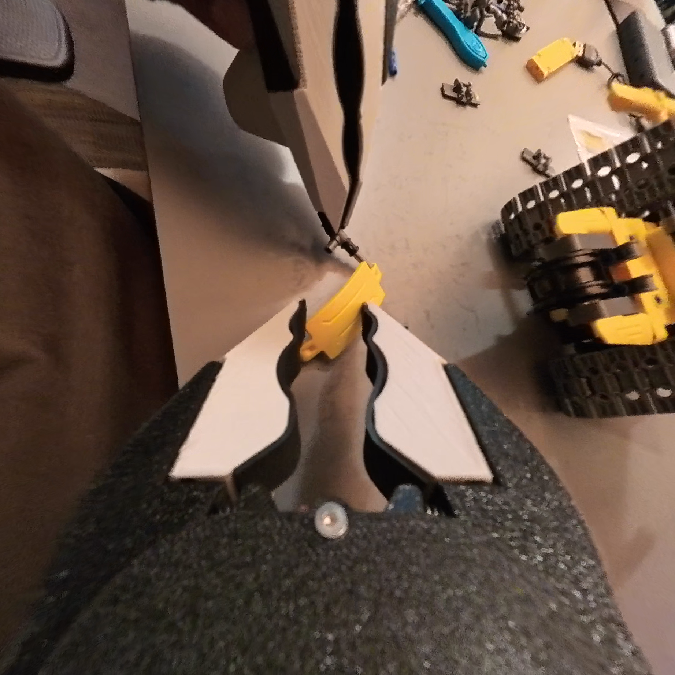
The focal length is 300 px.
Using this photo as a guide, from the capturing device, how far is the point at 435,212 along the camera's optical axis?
0.208 metres

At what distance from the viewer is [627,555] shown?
0.201 m

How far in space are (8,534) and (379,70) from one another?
0.222 meters

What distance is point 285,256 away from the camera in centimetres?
16.2

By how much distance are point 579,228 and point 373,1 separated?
0.129m

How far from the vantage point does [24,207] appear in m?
0.115

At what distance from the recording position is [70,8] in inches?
30.90

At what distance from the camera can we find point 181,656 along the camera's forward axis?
0.039 meters

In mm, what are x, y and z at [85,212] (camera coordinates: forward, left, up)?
(132, 113, 57)

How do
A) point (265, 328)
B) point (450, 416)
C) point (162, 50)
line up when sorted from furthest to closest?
1. point (162, 50)
2. point (265, 328)
3. point (450, 416)

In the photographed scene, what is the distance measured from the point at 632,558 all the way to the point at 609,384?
0.133m

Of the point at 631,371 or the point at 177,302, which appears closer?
the point at 177,302

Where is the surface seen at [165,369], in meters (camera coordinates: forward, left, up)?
(0.136, 0.079, -0.014)

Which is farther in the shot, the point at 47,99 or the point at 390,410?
the point at 47,99

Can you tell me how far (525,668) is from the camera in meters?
0.038

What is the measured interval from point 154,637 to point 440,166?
0.266m

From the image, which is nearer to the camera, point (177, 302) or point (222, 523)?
point (222, 523)

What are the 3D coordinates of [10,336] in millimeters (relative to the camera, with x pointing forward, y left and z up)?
(104, 115, 1)

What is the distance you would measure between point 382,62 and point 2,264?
0.569 ft

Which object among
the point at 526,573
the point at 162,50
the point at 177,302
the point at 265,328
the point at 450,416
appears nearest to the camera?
the point at 526,573

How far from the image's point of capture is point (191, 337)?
0.449 feet

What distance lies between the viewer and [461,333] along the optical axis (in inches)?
7.60
